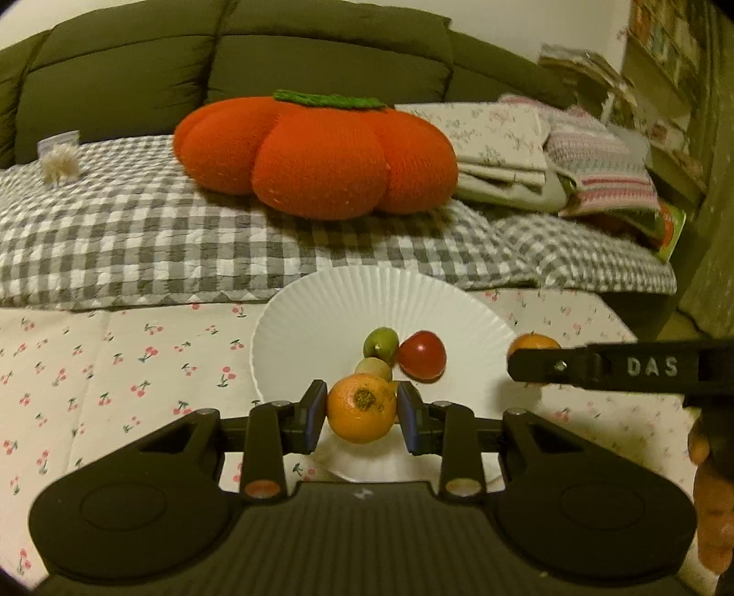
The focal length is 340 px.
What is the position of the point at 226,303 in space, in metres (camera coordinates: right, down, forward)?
(-0.121, -0.005, 0.287)

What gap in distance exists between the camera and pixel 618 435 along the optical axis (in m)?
0.238

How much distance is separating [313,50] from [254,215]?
584mm

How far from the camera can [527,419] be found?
8.8 cm

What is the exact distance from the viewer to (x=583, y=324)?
36.3cm

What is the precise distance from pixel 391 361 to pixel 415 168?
19.3 cm

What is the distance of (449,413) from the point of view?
0.100 metres

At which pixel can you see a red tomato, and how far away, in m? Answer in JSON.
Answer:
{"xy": [422, 355], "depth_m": 0.247}

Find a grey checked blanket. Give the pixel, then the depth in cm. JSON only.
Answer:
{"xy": [137, 229], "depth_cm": 26.8}

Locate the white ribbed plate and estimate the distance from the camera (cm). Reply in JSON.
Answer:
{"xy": [321, 312], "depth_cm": 26.8}

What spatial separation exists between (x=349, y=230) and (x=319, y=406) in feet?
0.818

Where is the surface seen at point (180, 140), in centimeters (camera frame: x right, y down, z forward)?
(-21.2, -19.7, 32.3)

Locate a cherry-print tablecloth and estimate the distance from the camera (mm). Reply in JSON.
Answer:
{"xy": [114, 362], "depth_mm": 217}

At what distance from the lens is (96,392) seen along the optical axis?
192 mm

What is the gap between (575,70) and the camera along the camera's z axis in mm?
761

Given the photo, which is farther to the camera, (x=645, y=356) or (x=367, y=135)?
(x=367, y=135)

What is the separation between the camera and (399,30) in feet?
2.059

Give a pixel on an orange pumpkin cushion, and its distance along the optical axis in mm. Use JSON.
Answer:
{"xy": [316, 155], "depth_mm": 275}

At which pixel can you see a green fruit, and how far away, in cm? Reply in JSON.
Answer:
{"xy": [380, 344], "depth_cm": 25.3}

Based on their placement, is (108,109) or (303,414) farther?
(108,109)

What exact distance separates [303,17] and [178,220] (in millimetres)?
675

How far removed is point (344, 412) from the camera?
5.51 inches
